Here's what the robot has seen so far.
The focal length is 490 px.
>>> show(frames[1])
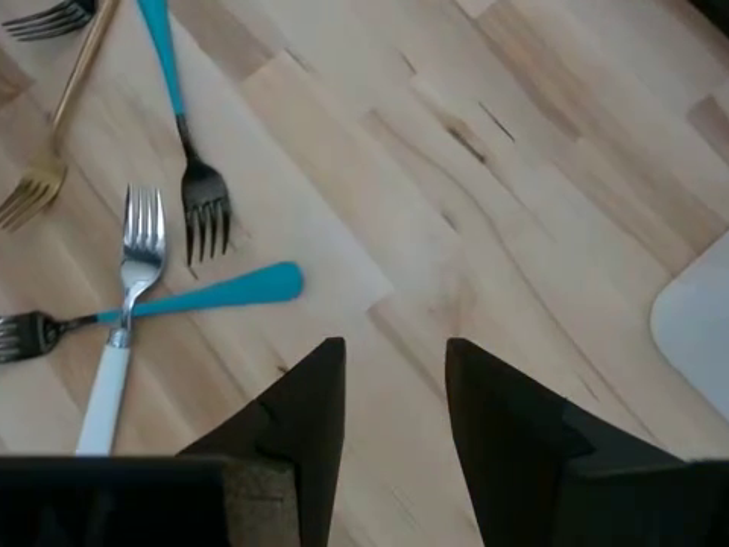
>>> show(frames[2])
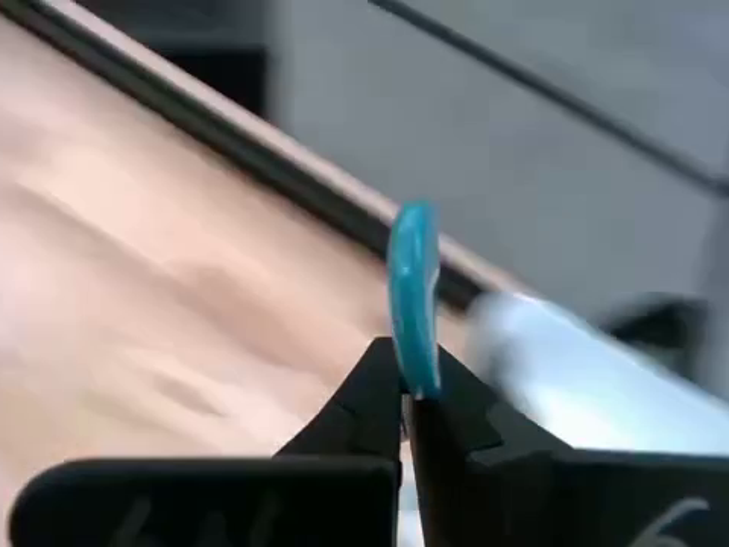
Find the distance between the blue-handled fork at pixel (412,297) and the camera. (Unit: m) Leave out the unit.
0.083
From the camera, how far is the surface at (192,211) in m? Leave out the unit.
0.339
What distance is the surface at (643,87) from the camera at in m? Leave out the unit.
1.808
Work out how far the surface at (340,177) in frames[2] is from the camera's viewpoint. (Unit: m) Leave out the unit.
0.371
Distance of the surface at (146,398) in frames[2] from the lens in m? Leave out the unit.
0.285
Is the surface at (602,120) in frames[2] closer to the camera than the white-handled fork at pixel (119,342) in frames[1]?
no
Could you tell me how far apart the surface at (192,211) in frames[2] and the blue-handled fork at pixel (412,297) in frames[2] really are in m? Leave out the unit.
0.290
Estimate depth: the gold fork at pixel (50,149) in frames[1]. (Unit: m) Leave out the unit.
0.286
